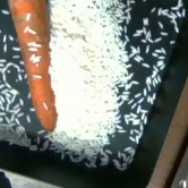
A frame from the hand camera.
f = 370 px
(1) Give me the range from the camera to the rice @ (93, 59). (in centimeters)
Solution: Looks like 31.1 cm.
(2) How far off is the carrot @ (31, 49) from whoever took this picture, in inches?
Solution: I'd estimate 11.4 in.
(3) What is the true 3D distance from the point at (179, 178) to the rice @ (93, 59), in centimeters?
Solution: It's about 13.0 cm.
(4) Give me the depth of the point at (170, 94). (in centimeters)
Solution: 31.2 cm, roughly.
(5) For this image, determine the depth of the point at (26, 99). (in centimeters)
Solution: That's 31.6 cm.
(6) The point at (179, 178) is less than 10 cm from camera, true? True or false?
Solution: False
